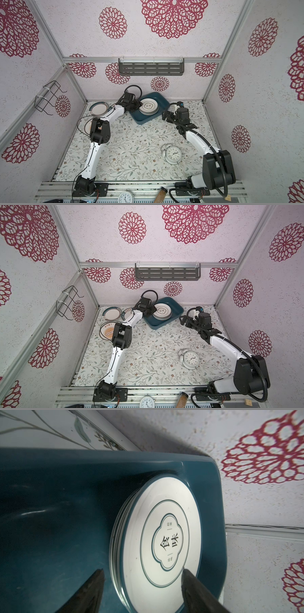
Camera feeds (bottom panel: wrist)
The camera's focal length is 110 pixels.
Query: How far do I need to slide sideways to line up with the top plate at [158, 536]? (in cm)
Result: 2.3 to the right
Query: How far away along the pointing direction is the top plate at [158, 536] from the gripper fingertips? (in cm)
Result: 5.9
